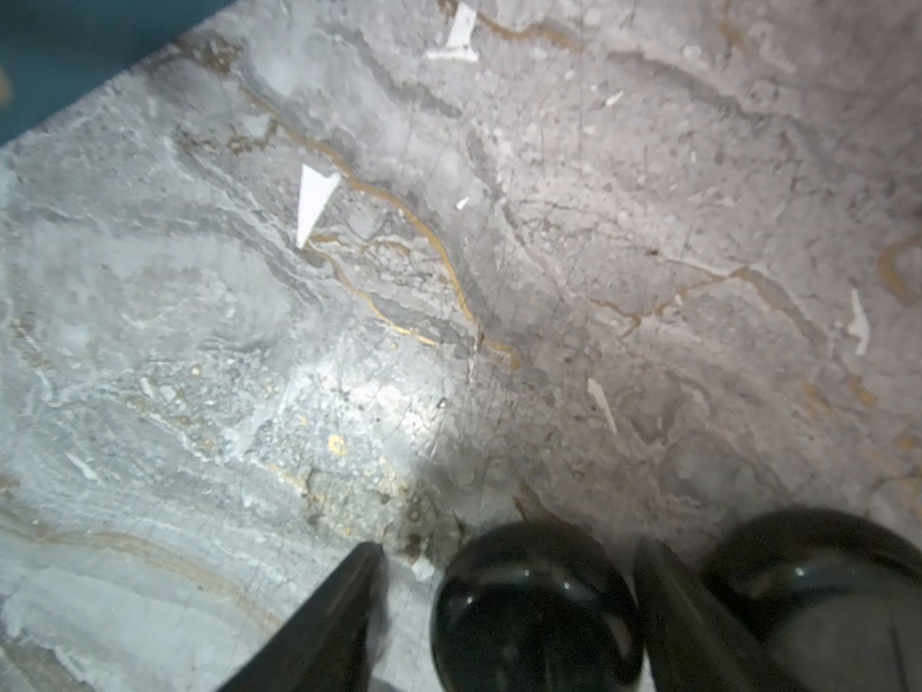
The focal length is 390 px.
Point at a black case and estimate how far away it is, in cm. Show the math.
Pixel: (535, 604)
Endpoints: (434, 604), (634, 604)
Span in the image = 634 - 434 = 200 px
True span ≈ 4.5 cm
Depth = focal length · true span / span in the image = 390 · 4.5 / 200 = 8.8 cm
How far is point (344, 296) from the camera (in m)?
0.10
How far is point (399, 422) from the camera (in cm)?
10.1
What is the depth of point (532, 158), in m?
0.09
